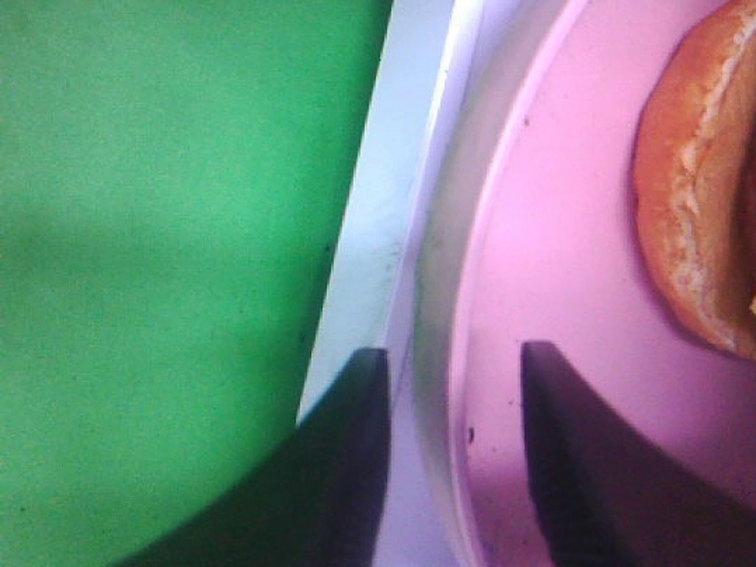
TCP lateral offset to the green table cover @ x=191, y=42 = Left 2.5 inches.
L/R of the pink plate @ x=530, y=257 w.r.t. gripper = Right.
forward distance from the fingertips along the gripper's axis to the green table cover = 2.9 inches.
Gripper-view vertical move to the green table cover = Up.
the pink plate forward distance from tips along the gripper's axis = 2.4 inches.
